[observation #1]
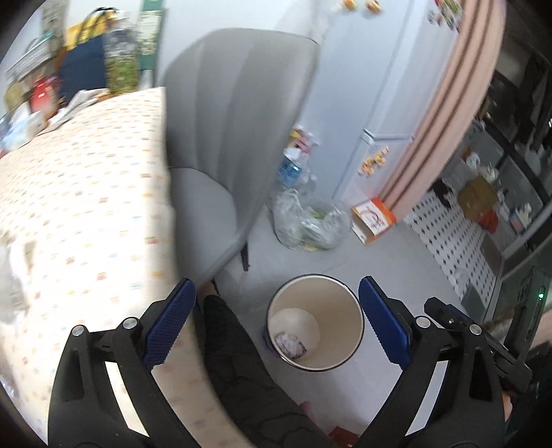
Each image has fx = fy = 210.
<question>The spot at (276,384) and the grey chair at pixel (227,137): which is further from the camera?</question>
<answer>the grey chair at pixel (227,137)</answer>
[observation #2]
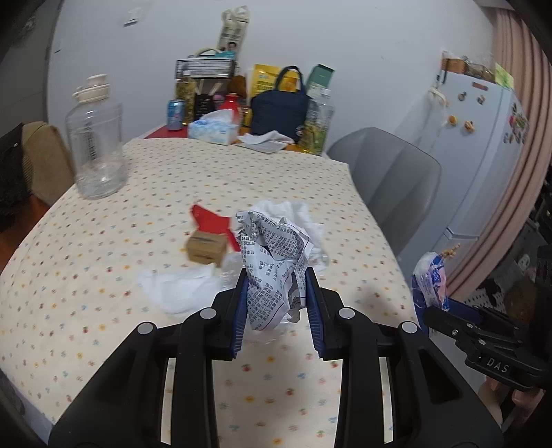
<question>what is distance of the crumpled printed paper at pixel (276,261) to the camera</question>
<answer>10.8 centimetres</answer>
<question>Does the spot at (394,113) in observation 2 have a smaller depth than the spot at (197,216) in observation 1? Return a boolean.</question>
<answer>false</answer>
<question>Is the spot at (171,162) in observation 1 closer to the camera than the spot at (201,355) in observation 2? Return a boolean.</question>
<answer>false</answer>
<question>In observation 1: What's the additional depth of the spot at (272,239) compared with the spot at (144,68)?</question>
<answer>53.2 centimetres</answer>
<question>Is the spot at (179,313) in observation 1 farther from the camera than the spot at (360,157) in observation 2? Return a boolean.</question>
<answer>false</answer>
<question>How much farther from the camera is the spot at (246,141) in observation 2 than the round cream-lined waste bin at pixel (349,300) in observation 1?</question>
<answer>15.3 centimetres</answer>
